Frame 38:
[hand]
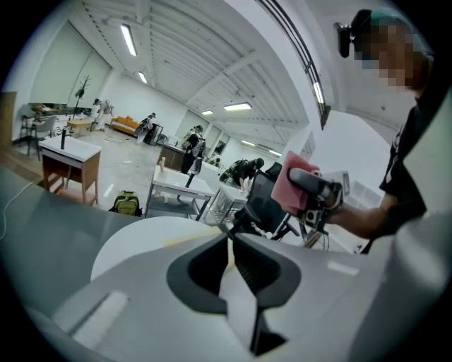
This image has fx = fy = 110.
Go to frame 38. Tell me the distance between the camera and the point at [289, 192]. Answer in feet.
0.6
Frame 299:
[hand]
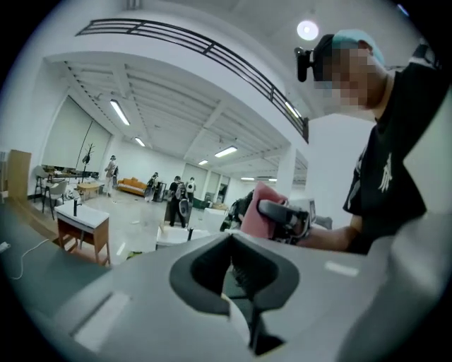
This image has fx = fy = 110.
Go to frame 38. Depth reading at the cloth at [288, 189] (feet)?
0.6
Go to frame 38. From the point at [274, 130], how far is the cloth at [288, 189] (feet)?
12.8
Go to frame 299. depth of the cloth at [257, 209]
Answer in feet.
0.6
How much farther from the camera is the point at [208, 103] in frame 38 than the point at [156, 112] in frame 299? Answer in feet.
5.5
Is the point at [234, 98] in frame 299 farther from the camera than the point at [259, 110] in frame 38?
No.
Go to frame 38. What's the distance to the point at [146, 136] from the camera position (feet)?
13.7
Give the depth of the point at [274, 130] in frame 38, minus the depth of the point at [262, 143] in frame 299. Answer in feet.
1.8
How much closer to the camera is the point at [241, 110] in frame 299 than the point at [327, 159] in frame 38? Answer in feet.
1.7
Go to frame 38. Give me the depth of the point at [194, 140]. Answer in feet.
7.8
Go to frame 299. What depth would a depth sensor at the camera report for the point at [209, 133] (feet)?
9.4
